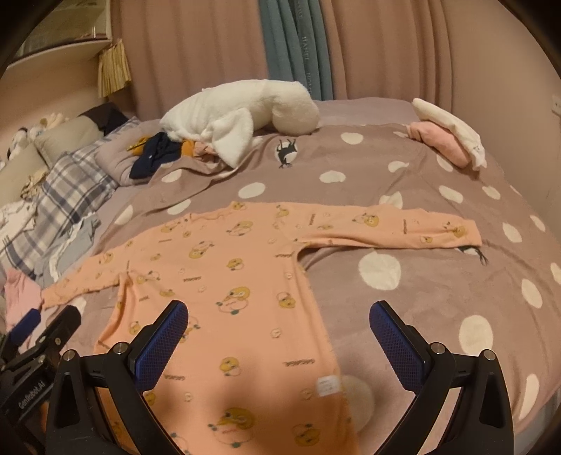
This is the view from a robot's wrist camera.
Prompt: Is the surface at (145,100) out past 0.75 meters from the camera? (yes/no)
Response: yes

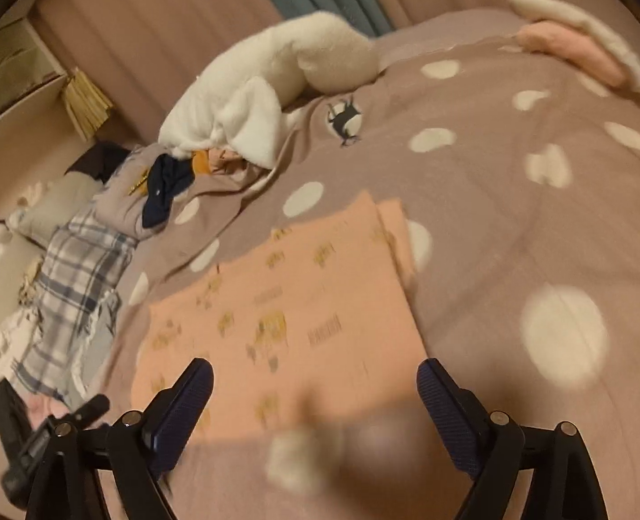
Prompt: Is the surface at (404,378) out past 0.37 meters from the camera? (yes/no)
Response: no

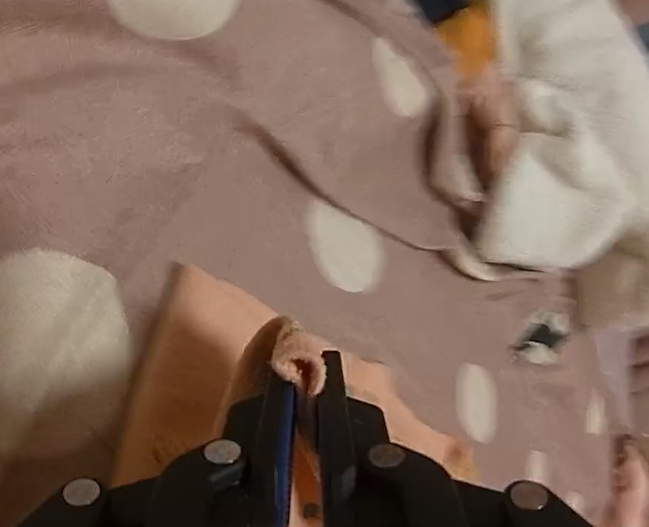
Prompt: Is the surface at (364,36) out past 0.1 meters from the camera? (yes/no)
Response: yes

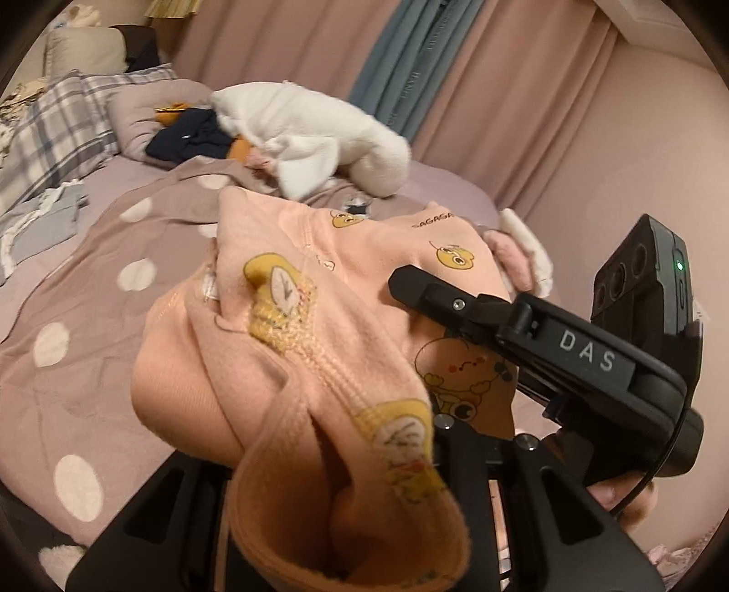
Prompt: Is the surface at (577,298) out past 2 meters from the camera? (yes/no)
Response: no

